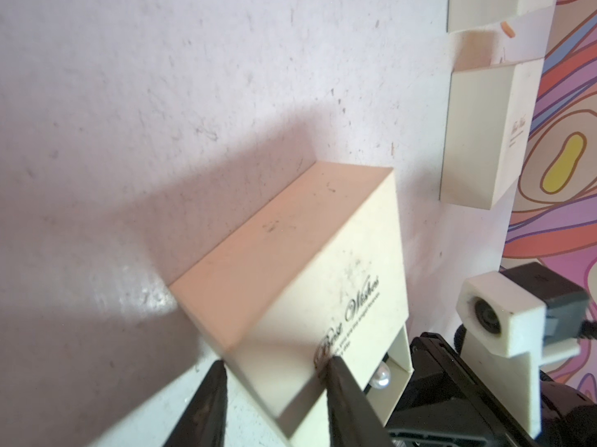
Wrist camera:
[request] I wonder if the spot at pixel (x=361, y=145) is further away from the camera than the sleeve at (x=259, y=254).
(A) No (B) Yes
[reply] (B) Yes
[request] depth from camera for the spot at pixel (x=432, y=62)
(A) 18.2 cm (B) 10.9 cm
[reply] (A) 18.2 cm
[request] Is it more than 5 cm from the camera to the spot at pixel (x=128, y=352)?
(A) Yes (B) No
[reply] (A) Yes
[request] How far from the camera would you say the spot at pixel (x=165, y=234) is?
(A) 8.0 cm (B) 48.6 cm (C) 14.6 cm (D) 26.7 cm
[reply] (A) 8.0 cm
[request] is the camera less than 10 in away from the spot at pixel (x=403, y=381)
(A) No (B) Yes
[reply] (B) Yes
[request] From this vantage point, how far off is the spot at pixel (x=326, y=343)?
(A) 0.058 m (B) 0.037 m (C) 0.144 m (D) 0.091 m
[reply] (D) 0.091 m
